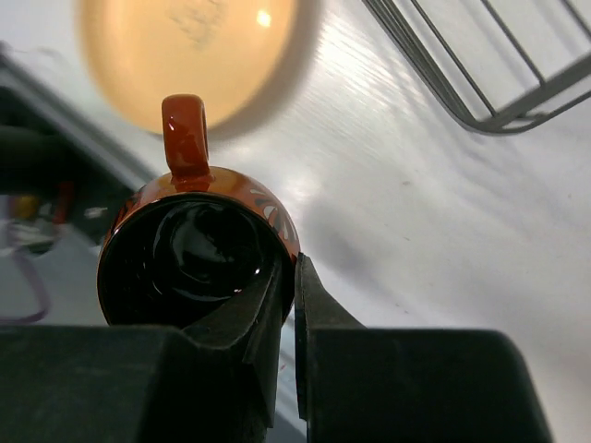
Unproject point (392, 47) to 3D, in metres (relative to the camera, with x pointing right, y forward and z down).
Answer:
(0.062, 0.249, -0.119)

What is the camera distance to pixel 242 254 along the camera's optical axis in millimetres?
168

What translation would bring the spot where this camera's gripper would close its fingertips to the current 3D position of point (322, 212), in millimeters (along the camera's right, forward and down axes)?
(21, 129, -24)

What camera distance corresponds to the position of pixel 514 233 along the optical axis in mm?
236

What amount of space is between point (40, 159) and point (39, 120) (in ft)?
0.202

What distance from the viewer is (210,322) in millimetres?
80

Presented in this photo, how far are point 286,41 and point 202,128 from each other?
7.31 inches

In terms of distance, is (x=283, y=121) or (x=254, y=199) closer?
(x=254, y=199)

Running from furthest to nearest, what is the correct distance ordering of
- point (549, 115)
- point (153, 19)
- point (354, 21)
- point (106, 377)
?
point (153, 19) → point (354, 21) → point (549, 115) → point (106, 377)

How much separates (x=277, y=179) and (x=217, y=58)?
109 mm

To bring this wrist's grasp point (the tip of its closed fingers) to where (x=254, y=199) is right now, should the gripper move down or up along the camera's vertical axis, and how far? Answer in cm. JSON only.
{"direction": "up", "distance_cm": 2.6}

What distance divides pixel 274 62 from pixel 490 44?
0.142 meters

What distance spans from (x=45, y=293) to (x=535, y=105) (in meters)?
0.482

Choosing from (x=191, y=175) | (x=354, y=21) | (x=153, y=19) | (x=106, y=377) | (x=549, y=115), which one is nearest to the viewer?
(x=106, y=377)

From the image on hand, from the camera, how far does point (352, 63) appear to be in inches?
10.23

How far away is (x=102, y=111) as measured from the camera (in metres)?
0.341

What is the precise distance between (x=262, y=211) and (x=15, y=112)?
0.378 m

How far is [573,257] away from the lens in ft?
0.742

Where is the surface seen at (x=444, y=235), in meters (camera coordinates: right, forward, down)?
(0.098, 0.250, 0.011)

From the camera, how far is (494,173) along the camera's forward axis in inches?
9.31

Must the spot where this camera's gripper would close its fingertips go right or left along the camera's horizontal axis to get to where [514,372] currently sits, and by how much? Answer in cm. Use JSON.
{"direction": "right", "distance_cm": 2.4}

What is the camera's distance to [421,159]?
0.823ft

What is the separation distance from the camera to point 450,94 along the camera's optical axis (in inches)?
9.42

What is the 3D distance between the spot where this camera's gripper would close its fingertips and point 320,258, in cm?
13.5

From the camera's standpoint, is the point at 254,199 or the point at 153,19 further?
the point at 153,19

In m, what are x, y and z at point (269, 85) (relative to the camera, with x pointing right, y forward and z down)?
(-0.026, 0.282, -0.105)

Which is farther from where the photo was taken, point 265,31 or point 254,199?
point 265,31
